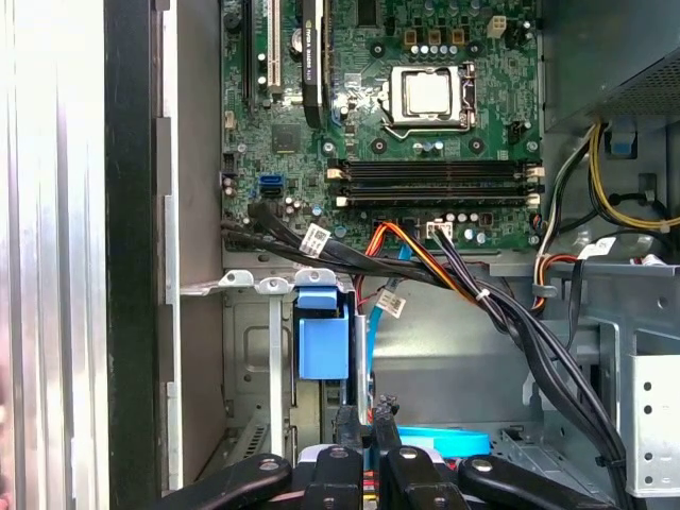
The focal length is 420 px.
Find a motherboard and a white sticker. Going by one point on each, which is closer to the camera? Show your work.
Motherboard: at (374, 112), depth ≈ 32.2 cm
White sticker: at (317, 236), depth ≈ 24.9 cm
Depths: 24.9 < 32.2
Answer: white sticker
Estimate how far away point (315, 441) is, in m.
0.187
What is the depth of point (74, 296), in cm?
33.9
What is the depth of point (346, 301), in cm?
19.1
